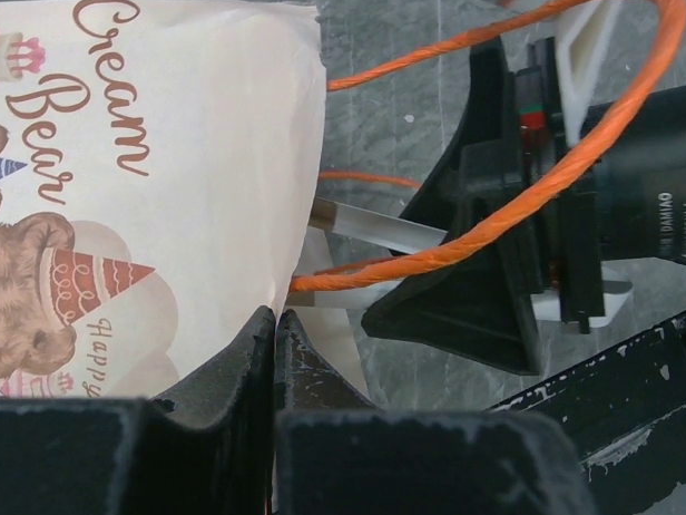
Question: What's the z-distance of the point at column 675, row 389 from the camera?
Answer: around 40.6 cm

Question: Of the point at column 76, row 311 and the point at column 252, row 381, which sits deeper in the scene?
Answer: the point at column 76, row 311

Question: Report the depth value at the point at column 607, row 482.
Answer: around 37.1 cm

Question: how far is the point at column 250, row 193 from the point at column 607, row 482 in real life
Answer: around 35.4 cm

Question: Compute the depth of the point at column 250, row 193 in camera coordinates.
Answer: around 18.0 cm

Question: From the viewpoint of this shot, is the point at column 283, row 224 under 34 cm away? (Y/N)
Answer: Y

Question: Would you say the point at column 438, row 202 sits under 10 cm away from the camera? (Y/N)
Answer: N

